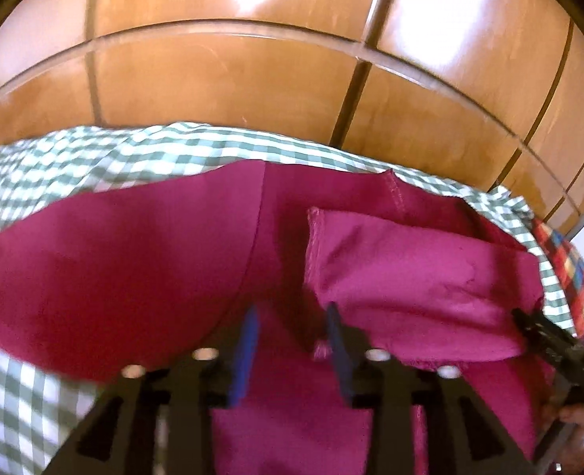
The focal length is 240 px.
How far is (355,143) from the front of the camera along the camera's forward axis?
361mm

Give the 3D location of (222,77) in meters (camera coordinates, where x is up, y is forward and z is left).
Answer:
(0.223, 0.276, 0.095)

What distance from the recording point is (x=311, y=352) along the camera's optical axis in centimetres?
12.2

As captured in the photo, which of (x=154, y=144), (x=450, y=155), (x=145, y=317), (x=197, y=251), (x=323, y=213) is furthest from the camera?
(x=450, y=155)

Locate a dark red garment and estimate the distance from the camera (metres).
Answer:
[138,270], 0.129 metres

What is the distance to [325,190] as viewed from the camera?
207 mm

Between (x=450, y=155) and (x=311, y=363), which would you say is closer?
(x=311, y=363)

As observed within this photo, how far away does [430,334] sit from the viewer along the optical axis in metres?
0.127

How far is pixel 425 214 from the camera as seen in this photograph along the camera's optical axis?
0.235 meters

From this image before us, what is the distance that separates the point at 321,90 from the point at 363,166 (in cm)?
12.8

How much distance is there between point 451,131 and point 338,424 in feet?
1.459

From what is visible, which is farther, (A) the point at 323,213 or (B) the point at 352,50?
(B) the point at 352,50

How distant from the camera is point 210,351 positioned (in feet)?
0.260

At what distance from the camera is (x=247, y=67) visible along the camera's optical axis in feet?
0.880

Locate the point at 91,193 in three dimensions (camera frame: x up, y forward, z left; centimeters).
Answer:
(4.2, 15.9, 17.6)

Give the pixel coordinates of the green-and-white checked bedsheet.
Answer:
(51, 171)

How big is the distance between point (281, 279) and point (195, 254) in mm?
56

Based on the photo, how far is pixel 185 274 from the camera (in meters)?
0.134

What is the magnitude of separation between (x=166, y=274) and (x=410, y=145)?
402 mm

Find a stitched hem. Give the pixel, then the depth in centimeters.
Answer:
(315, 242), 15.4 centimeters
